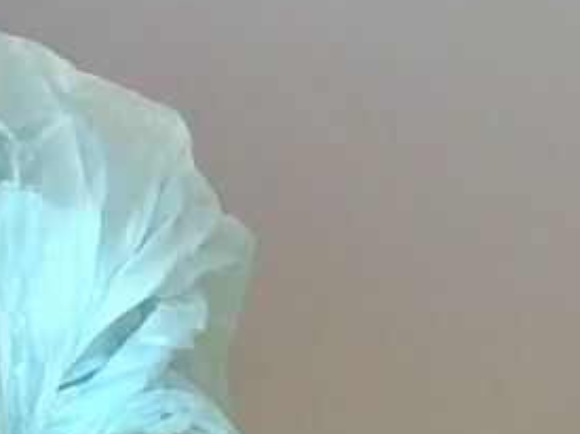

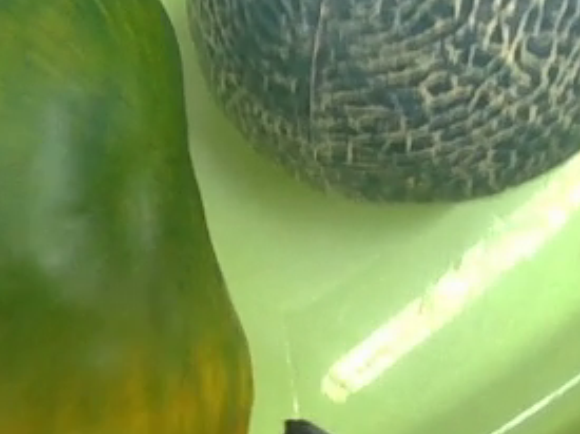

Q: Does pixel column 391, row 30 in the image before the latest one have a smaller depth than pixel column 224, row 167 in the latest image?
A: no
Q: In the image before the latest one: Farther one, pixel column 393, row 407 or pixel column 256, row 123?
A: pixel column 393, row 407
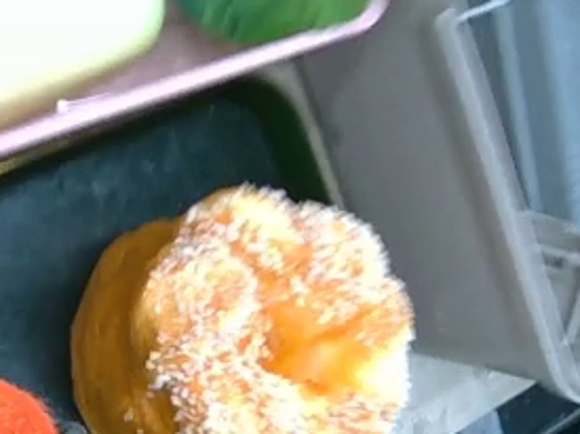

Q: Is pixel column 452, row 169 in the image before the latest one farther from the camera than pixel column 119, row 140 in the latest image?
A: no
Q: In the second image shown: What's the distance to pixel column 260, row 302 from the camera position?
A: approximately 307mm
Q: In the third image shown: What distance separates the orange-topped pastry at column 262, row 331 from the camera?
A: approximately 349mm
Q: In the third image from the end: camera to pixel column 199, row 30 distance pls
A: approximately 365mm
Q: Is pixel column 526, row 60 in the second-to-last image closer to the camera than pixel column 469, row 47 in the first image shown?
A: yes
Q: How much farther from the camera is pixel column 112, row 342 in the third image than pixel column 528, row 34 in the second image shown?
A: 131mm
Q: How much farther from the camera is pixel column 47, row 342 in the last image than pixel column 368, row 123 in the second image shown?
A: 144mm
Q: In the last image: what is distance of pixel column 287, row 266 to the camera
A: approximately 347mm
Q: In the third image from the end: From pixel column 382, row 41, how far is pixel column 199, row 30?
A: approximately 73mm
